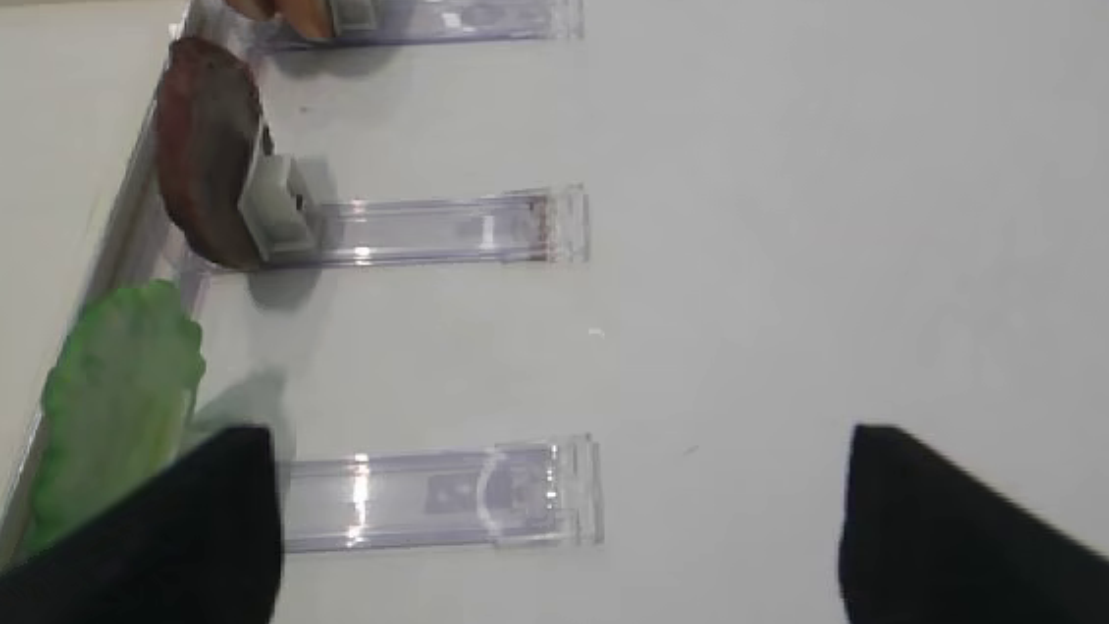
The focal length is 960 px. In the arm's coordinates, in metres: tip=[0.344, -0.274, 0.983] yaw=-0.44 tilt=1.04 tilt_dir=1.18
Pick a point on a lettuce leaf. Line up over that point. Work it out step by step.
Lettuce leaf: at (116, 397)
Where the gripper would land: below the image
Offset right in the image ≈ -0.140 m
Offset up in the image ≈ 0.094 m
Image right, in the arm's axes = (cos(yaw), sin(yaw)) = (cos(-0.44), sin(-0.44)) = (0.905, -0.426)
Image up, in the arm's axes = (-sin(yaw), cos(yaw)) = (0.426, 0.905)
Move = offset right × image right + offset up × image up = -0.140 × (0.905, -0.426) + 0.094 × (0.426, 0.905) = (-0.087, 0.145) m
New position = tip + move = (0.344, -0.274) + (-0.087, 0.145) = (0.257, -0.129) m
Distance to move = √((-0.087)² + 0.145²) = 0.169 m
Lined up before the move (within 0.02 m)? 0.169 ≥ 0.02, so no
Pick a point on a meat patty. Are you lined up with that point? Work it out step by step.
Meat patty: at (205, 144)
Where the gripper would land: below the image
Offset right in the image ≈ -0.140 m
Offset up in the image ≈ 0.203 m
Image right, in the arm's axes = (cos(yaw), sin(yaw)) = (cos(-0.44), sin(-0.44)) = (0.905, -0.426)
Image up, in the arm's axes = (-sin(yaw), cos(yaw)) = (0.426, 0.905)
Move = offset right × image right + offset up × image up = -0.140 × (0.905, -0.426) + 0.203 × (0.426, 0.905) = (-0.040, 0.243) m
New position = tip + move = (0.344, -0.274) + (-0.040, 0.243) = (0.304, -0.031) m
Distance to move = √((-0.040)² + 0.243²) = 0.246 m
Lined up (within 0.02 m)? 0.246 ≥ 0.02, so no
